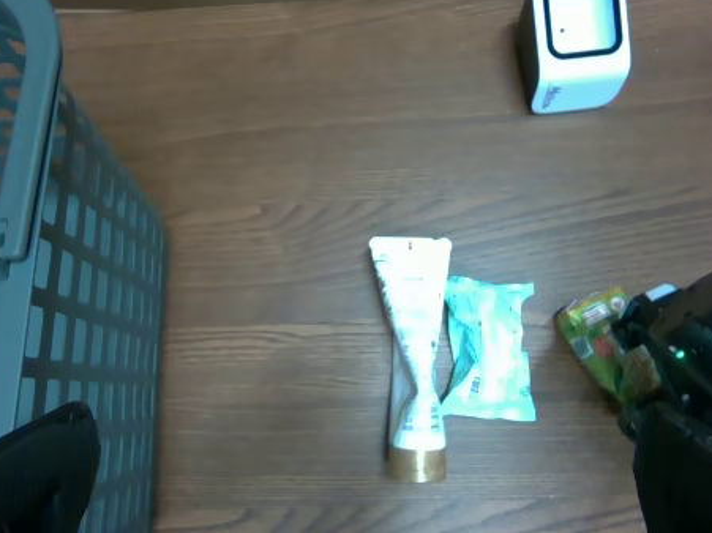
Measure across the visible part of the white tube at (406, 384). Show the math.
Real size: about 20.8 cm
Edge pixels: (404, 479), (410, 238)
Size in pixels = sqrt((410 - 404)^2 + (479 - 238)^2) = 241 px
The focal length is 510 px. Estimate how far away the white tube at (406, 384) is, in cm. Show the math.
Distance = focal length * real size / size in pixels = 510 * 20.8 / 241 = 44.0 cm
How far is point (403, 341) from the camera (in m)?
0.450
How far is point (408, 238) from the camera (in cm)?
48.3
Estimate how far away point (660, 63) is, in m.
0.551
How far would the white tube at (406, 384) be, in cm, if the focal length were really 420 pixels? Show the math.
Distance = focal length * real size / size in pixels = 420 * 20.8 / 241 = 36.2 cm
